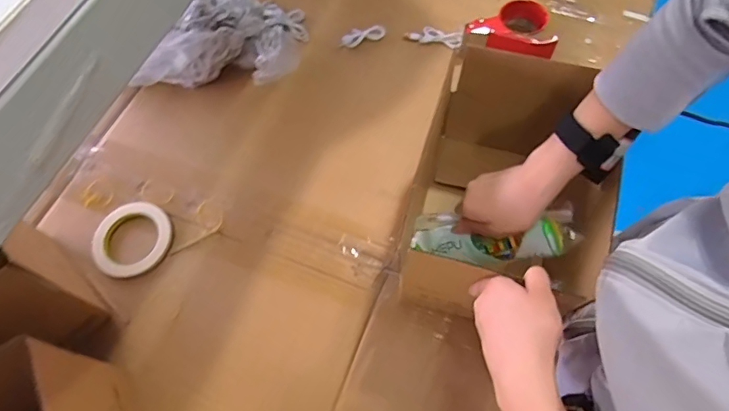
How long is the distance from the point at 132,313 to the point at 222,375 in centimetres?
15.4

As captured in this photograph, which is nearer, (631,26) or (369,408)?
(369,408)

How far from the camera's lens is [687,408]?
23.4 centimetres

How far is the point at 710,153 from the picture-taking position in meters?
0.581

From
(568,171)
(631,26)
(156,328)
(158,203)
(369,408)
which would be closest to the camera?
(568,171)

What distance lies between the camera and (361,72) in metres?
0.813

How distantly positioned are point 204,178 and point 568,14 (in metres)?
0.660

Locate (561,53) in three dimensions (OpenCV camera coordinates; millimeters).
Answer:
(329, -254, 817)

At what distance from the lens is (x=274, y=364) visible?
2.012ft

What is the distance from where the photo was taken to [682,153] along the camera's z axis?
0.593 meters

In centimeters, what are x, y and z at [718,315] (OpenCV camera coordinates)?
(18.7, 5.8, 25.9)

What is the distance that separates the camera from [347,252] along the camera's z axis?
66.7 centimetres

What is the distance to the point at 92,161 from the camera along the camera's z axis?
763mm

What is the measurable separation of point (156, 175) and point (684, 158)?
2.374 ft

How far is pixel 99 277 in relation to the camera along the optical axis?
26.51 inches

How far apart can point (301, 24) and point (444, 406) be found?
660 millimetres

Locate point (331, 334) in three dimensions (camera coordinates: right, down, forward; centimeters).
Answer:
(-4.2, 16.3, 62.0)

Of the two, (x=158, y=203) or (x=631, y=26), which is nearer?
(x=158, y=203)

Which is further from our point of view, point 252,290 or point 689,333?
point 252,290

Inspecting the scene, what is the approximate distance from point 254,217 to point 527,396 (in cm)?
45.8

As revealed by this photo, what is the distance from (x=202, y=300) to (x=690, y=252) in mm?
560

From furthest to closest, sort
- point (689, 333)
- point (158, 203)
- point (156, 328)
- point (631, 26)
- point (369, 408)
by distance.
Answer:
point (631, 26) > point (158, 203) > point (156, 328) > point (369, 408) > point (689, 333)

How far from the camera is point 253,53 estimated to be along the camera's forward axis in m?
0.821
